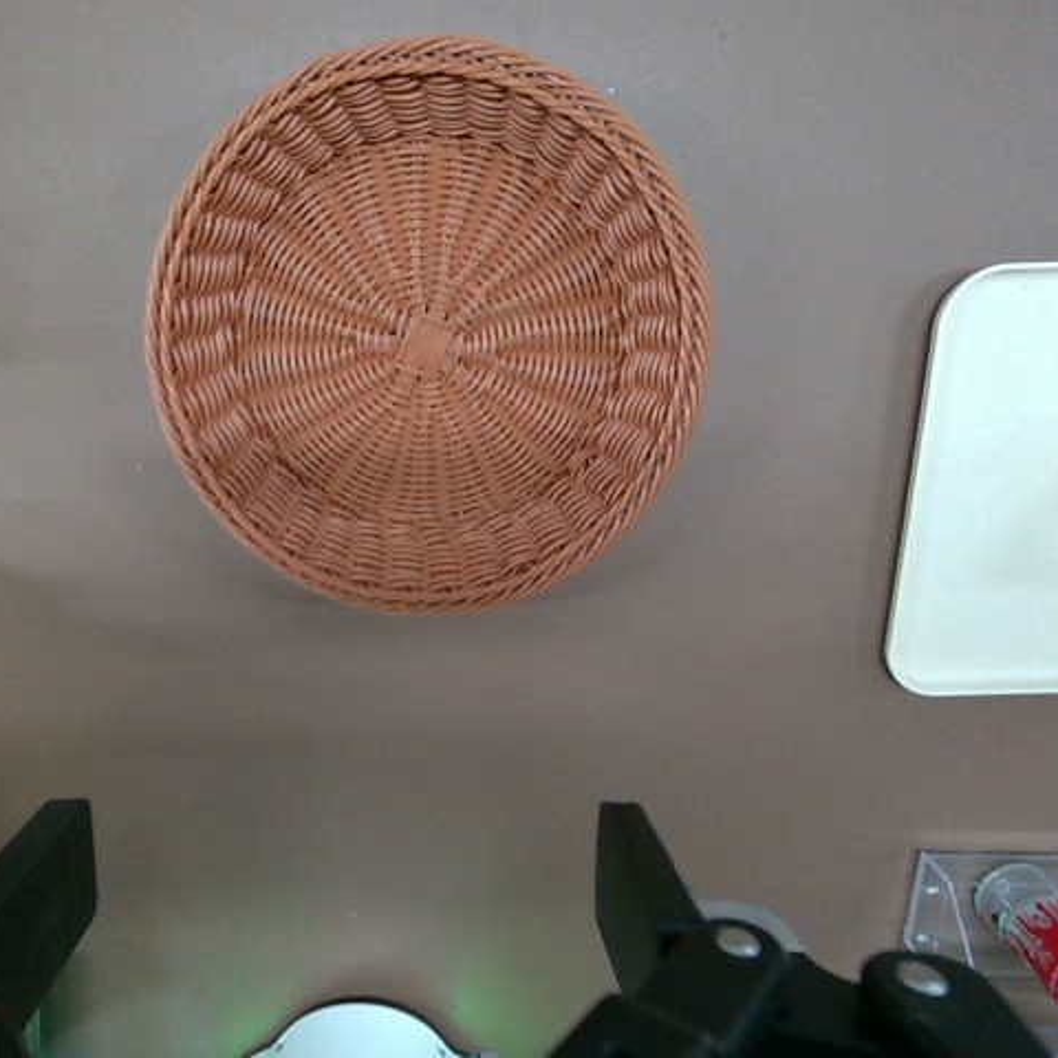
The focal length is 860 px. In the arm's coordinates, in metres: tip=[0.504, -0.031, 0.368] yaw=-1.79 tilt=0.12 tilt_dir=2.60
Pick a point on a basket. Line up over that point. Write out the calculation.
Basket: pixel (430, 353)
Going straight down, the gripper lands at: (414, 460)
Offset right in the image ≈ 0.010 m
Offset up in the image ≈ 0.062 m
Image right, in the arm's axes = (cos(yaw), sin(yaw)) = (cos(-1.79), sin(-1.79)) = (-0.217, -0.976)
Image up, in the arm's axes = (-sin(yaw), cos(yaw)) = (0.976, -0.217)
Move = offset right × image right + offset up × image up = 0.010 × (-0.217, -0.976) + 0.062 × (0.976, -0.217) = (0.058, -0.023) m
Target = tip + move = (0.504, -0.031) + (0.058, -0.023) = (0.562, -0.054) m
Distance to move = √(0.058² + (-0.023)²) = 0.062 m
Lined up before the move (within 0.02 m)? 0.062 ≥ 0.02, so no
